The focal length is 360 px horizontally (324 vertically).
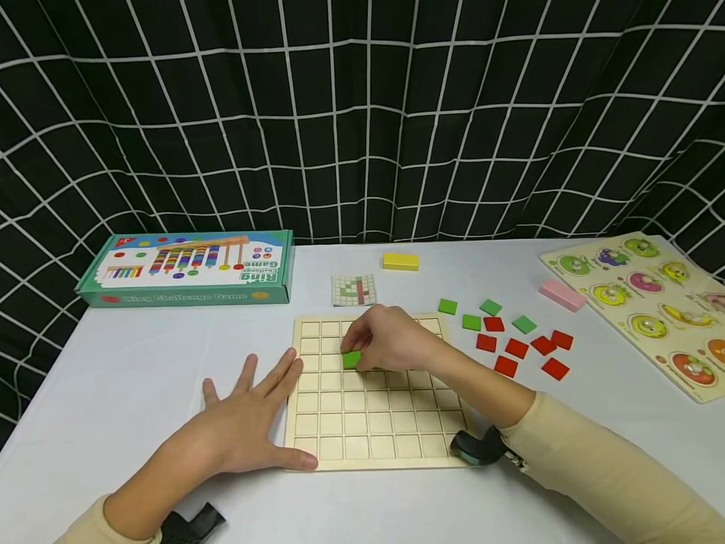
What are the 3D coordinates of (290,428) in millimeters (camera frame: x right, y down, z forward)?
(-85, 205, 421)

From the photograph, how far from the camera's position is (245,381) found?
44.9cm

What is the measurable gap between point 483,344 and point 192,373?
0.401 meters

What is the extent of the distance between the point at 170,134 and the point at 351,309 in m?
0.372

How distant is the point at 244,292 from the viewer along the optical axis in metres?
0.531

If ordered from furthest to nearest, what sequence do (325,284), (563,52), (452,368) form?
(325,284) > (563,52) > (452,368)

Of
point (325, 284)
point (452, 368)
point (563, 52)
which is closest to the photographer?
point (452, 368)

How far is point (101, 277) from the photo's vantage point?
526 millimetres

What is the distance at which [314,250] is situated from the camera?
65.6 centimetres

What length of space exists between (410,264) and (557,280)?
9.20 inches

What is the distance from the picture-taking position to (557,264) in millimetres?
623

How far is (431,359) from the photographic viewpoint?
14.51 inches

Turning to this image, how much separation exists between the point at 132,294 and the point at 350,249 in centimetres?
36.4

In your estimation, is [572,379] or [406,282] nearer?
[572,379]

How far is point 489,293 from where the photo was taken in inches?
22.76

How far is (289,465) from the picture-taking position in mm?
378

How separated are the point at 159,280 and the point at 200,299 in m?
0.068

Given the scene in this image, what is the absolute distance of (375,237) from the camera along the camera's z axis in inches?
27.06

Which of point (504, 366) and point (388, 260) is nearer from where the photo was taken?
point (504, 366)

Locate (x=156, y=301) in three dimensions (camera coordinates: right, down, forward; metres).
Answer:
(-0.314, 0.049, 0.529)

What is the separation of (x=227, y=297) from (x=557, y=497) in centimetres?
48.4

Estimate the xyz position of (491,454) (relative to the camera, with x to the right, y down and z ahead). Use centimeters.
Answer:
(12.9, 20.4, 36.9)

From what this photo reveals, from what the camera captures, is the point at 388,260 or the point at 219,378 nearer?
the point at 219,378
